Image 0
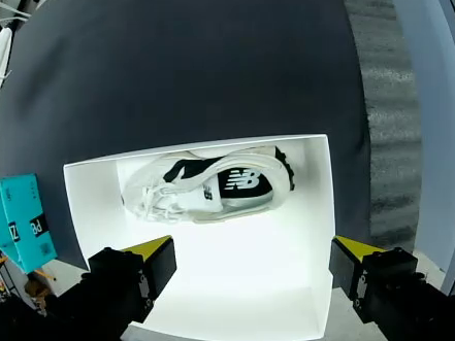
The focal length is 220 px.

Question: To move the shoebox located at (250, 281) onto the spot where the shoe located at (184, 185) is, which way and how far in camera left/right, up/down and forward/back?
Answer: Left 0.090 m, up 0.204 m, back 0.087 m

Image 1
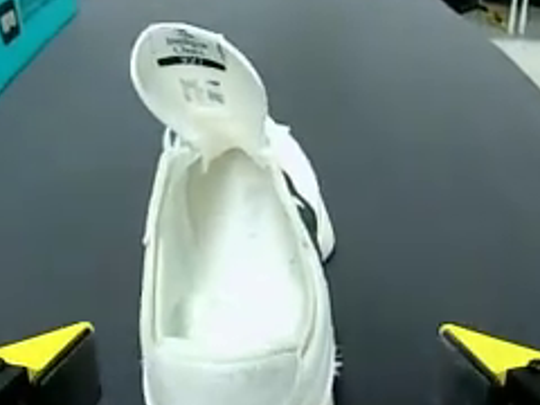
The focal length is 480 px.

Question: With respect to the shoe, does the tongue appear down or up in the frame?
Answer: Up

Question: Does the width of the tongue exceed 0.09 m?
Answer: No

